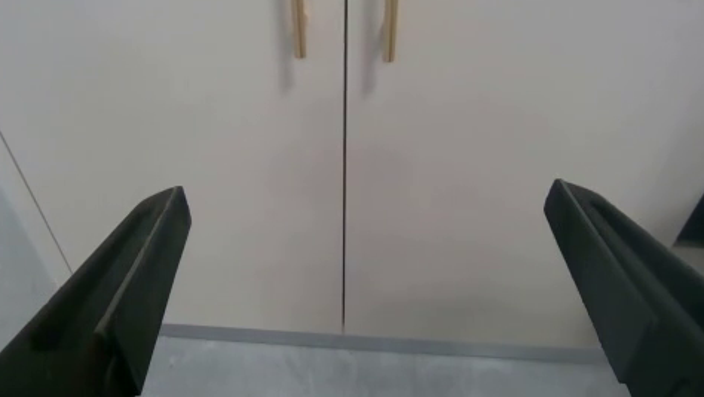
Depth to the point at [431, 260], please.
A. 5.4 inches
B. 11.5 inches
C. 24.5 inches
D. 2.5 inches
C
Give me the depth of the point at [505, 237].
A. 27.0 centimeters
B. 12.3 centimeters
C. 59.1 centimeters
C
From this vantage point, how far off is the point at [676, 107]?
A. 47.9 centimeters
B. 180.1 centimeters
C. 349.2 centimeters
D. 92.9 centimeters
A
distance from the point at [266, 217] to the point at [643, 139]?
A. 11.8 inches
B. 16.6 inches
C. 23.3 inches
B
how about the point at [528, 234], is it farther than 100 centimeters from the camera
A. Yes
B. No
B
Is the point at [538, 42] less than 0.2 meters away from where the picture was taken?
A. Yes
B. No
B
